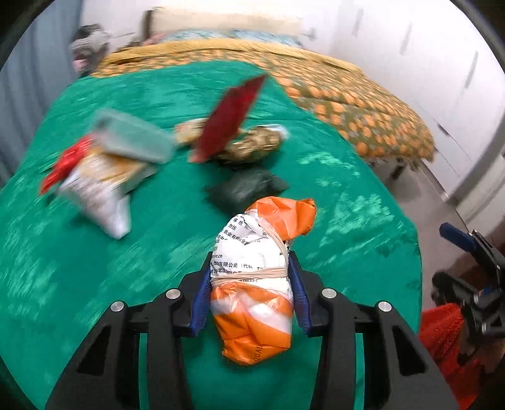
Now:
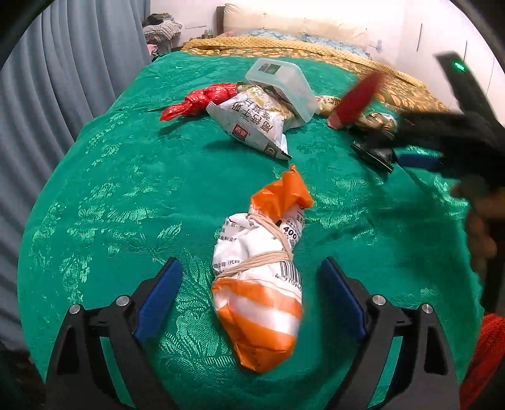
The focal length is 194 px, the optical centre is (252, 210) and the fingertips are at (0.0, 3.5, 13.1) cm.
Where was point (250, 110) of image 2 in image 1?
[79, 191]
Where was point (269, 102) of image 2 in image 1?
[103, 170]
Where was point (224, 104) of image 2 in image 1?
[64, 184]
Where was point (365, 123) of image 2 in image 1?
[230, 152]
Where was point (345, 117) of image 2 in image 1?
[208, 147]
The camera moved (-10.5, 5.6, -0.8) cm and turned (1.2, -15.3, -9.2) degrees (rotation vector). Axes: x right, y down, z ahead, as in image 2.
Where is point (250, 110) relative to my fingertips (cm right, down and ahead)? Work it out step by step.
In image 1: (79, 191)
Lens distortion: too large to triangulate
Depth by eye ~ 16.1 cm
Right of the camera ~ -0.2 cm
Down from the camera ~ -9.2 cm
Offset = (right, down, depth) - fingertips = (-0.2, -9.2, 16.1) - (0.0, 3.5, 13.1) = (-0.2, -12.7, 3.0) cm
Would the fingertips close on that exact spot? no
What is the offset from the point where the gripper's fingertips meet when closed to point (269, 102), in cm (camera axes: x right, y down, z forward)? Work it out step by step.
In image 1: (103, 170)
Lens distortion: too large to triangulate
Depth by eye ~ 16.8 cm
Right of the camera ~ 1.7 cm
Down from the camera ~ -10.5 cm
Offset = (right, down, depth) - fingertips = (1.7, -10.5, 16.8) - (0.0, 3.5, 13.1) = (1.7, -14.0, 3.7) cm
Would the fingertips close on that exact spot? no
